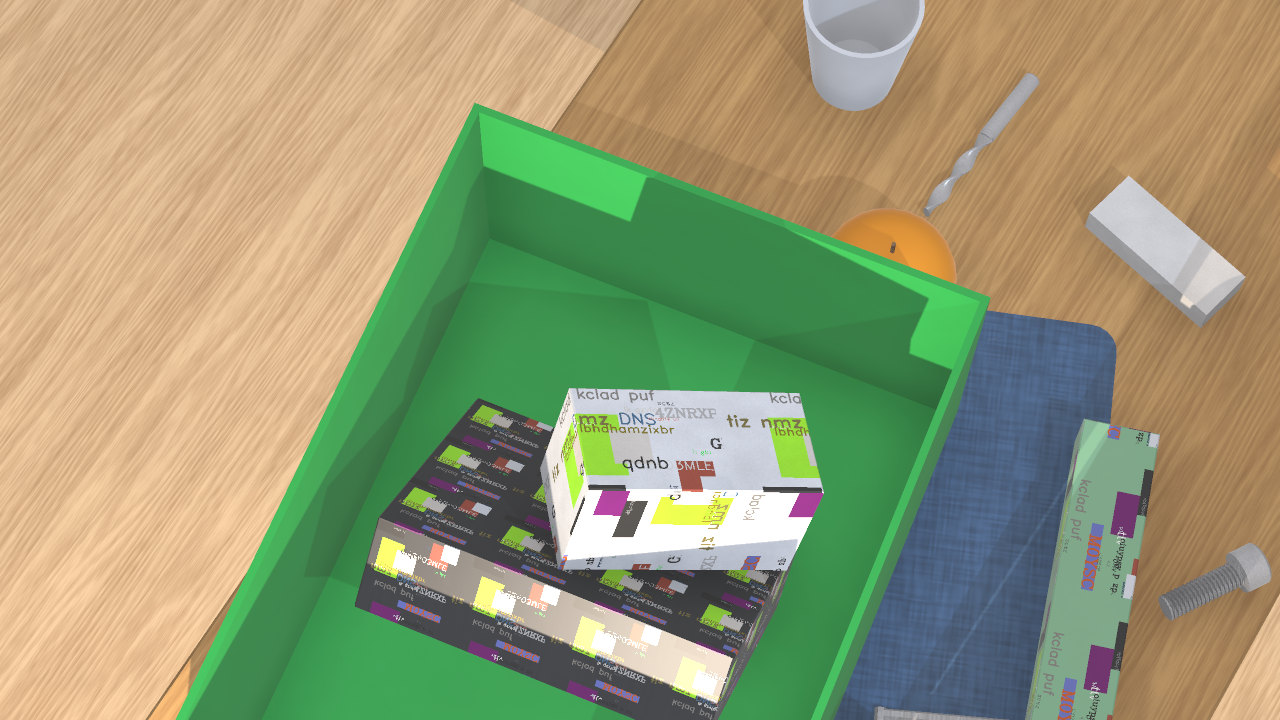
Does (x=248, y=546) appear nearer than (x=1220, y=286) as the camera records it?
No

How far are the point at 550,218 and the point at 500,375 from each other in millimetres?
100

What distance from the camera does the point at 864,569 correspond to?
5.778 ft

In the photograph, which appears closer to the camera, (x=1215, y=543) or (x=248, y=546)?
(x=1215, y=543)

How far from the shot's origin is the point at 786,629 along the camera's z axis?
5.732 ft

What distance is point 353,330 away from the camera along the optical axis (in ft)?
8.922

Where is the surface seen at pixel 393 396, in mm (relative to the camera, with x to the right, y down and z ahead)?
(-139, 21, 1742)

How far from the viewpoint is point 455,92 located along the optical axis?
2809 millimetres

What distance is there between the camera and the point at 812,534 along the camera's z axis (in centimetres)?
176.9

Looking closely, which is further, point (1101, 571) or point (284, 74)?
point (284, 74)

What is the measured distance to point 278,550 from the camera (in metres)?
1.611

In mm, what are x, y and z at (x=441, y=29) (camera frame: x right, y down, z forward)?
(-182, -304, 2833)

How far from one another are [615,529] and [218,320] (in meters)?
1.192

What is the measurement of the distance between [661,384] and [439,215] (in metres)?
0.195

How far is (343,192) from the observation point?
9.087 ft

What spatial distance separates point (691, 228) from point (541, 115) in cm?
111.0

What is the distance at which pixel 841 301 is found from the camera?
171.4cm
